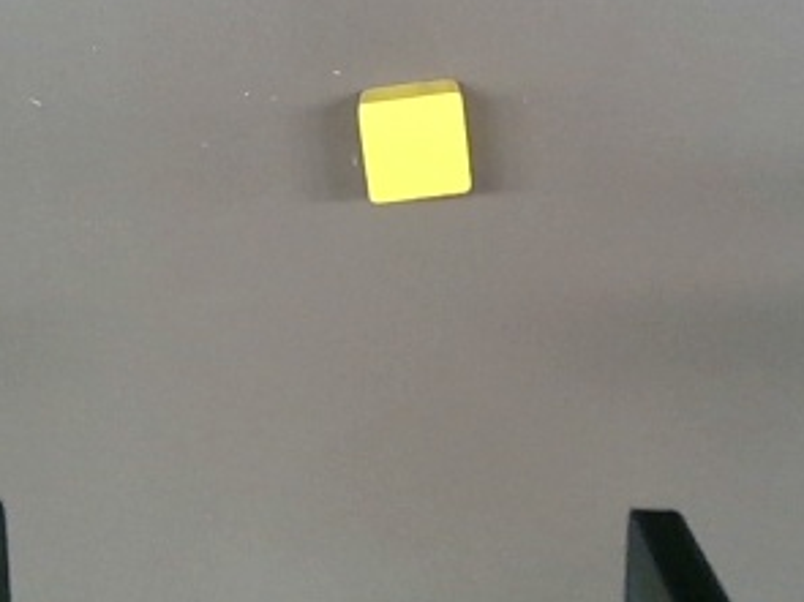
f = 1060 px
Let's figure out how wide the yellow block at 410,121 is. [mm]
46 mm.

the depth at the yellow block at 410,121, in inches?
19.0 in.

